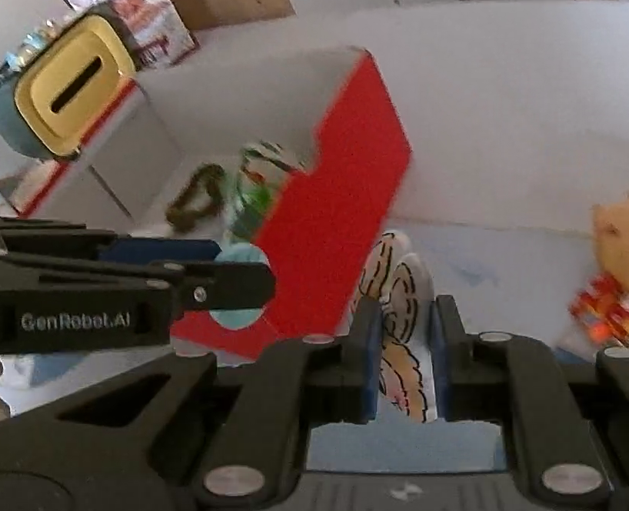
I need to know if the surface at (451, 470) is closer than 20 centimetres to the camera. no
Tell me which of the surface at (433, 85) and the surface at (423, 212) sits nearer to the lens. the surface at (423, 212)
I'm wondering how far the surface at (555, 215) is from the surface at (576, 175). A rough figure will do. 4 centimetres
The surface at (331, 245) is how far from the camera? A rough figure will do. 38 centimetres
So is the surface at (351, 186) further from the camera than 20 centimetres, would you say? yes
Distance between the surface at (433, 85) and the surface at (351, 186) please
A rough figure will do. 19 centimetres
How far is the surface at (555, 215) from me, looking through this camera? A rough figure will do. 37 centimetres
Can you tell how far the surface at (576, 175) is from the camera? A rough figure will do. 38 centimetres
